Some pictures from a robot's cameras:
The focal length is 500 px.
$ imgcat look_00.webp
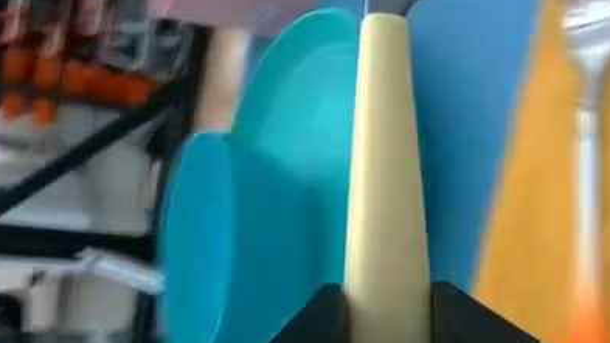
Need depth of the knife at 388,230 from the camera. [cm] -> 9.9 centimeters
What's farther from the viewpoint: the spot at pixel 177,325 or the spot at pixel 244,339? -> The spot at pixel 177,325
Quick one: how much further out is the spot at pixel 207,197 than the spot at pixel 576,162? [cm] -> 18.7 centimeters
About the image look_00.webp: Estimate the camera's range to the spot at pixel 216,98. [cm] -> 59.3 centimeters
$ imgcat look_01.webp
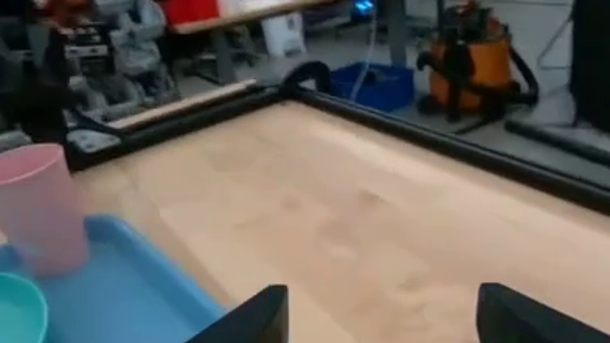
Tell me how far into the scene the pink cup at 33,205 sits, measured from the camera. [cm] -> 44.1 centimeters
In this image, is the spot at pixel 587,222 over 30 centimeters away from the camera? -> Yes
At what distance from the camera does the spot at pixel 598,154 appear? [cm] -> 220.3 centimeters
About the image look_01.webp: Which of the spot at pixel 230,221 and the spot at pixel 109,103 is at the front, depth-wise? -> The spot at pixel 230,221
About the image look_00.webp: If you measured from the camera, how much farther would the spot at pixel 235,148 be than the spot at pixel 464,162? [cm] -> 6.0 centimeters
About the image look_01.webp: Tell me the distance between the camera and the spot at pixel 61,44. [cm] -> 53.9 centimeters
